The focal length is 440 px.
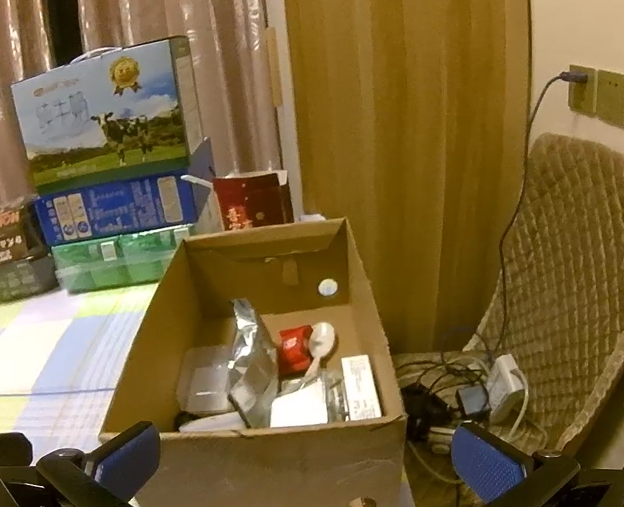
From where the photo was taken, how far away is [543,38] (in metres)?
0.745

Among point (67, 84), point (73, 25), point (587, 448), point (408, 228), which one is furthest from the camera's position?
point (73, 25)

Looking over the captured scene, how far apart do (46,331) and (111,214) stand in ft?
0.703

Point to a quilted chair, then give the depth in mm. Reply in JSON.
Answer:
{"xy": [588, 288], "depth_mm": 625}

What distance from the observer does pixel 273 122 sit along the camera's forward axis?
156.7 centimetres

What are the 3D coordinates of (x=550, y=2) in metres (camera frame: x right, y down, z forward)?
(0.460, -0.512, 0.685)

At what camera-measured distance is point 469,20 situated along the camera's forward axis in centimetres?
75.9

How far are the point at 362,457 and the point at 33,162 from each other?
0.648 meters

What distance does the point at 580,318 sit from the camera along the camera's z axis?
2.104 ft

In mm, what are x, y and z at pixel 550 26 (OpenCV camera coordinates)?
(464, -466, 710)

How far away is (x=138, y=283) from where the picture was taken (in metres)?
0.712

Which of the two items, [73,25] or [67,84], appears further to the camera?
[73,25]

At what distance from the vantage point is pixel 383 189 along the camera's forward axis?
90.1 cm

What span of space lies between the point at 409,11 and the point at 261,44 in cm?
83.4

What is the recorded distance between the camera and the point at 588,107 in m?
0.656

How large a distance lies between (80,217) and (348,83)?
0.526 meters

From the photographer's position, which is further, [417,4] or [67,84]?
[417,4]

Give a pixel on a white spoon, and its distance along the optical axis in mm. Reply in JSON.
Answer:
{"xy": [321, 344], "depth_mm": 516}

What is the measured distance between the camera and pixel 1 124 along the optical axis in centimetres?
140.9
